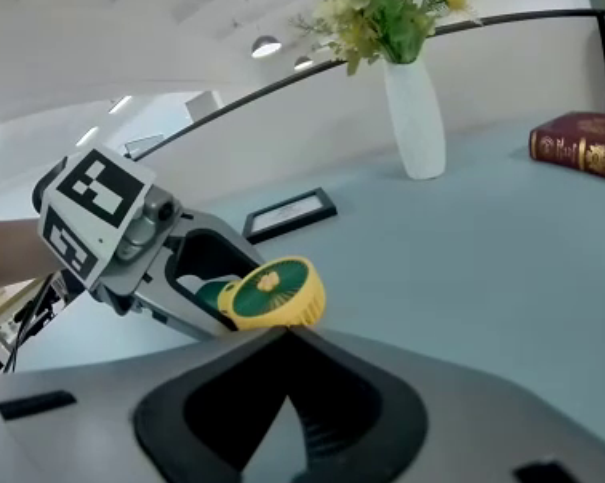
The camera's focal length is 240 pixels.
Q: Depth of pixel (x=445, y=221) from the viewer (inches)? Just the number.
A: 9.8
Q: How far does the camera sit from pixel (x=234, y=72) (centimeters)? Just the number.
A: 455.2
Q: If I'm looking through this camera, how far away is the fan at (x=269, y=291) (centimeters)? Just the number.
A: 18.4
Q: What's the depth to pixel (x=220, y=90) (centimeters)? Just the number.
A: 437.4
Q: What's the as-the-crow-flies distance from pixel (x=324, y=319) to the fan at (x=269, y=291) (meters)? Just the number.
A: 0.052
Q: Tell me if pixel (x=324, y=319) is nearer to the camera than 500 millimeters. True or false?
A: true
